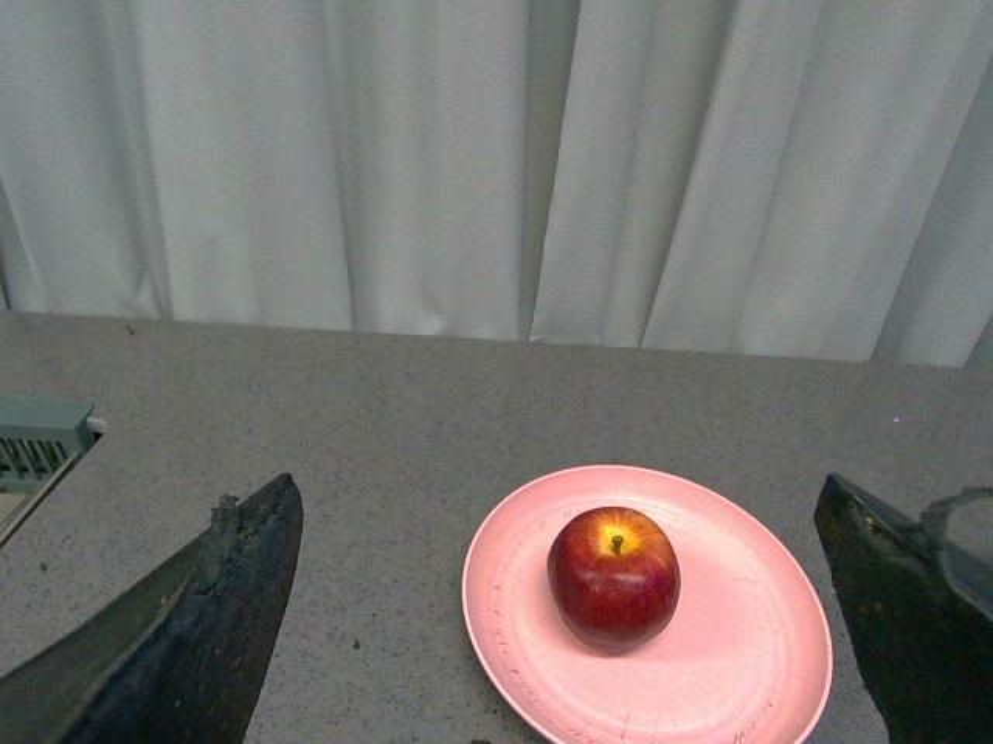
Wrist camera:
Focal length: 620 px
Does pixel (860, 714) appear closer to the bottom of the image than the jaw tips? Yes.
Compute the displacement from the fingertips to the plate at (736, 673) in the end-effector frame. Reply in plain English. To bring the fingertips to the plate, the gripper must move 13.5 centimeters to the right, 27.0 centimeters down and 15.3 centimeters forward.
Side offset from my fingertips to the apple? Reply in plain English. The arm's lateral step to align the jaws with the apple is 5.6 centimeters to the right.
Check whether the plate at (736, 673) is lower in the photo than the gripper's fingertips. Yes.
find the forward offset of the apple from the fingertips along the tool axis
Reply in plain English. Counting only the direction the gripper points, the apple is ahead of the jaw tips by 17.5 centimeters.
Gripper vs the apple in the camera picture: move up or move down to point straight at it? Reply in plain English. In the wrist camera image, pointing straight at the apple requires the gripper to move down.
